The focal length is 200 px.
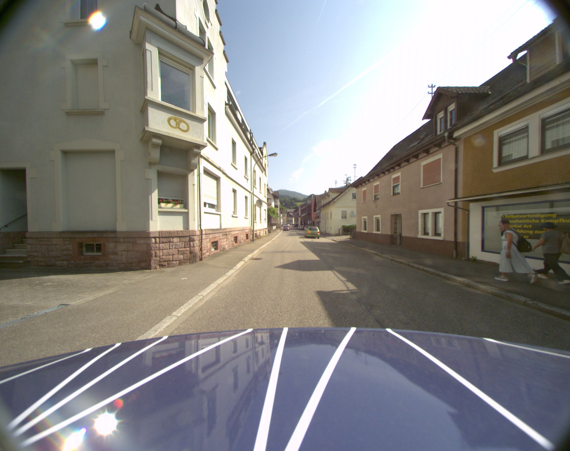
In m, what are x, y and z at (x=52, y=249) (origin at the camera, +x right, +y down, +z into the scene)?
(-8.01, 0.75, 6.86)

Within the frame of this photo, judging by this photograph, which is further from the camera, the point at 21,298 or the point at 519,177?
the point at 519,177

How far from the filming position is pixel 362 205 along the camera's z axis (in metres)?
19.3

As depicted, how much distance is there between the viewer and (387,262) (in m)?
9.88

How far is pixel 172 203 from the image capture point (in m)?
7.90

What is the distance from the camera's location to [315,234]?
24107mm

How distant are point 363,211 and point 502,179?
476 inches

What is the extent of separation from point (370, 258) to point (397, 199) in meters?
5.11

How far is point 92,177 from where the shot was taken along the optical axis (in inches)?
273

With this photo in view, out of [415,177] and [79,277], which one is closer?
[79,277]

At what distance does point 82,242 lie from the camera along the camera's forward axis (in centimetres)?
681

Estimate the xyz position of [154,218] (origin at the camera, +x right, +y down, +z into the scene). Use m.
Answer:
(-4.56, -0.31, 6.93)

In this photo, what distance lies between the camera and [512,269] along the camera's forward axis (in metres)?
5.14

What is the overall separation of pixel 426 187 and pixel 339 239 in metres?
12.0

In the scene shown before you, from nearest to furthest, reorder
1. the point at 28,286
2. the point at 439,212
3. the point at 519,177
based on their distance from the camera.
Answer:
the point at 28,286, the point at 519,177, the point at 439,212

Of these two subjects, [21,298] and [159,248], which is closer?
[21,298]

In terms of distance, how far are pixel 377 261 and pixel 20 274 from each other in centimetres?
1373

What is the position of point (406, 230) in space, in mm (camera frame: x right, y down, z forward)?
(7419, 152, 12287)

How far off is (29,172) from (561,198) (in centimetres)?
1626

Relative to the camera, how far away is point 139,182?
6.72 metres

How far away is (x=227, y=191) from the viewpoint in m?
12.0

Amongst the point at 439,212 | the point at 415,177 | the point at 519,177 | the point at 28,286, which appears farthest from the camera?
the point at 415,177

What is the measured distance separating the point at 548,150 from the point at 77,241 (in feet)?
49.6
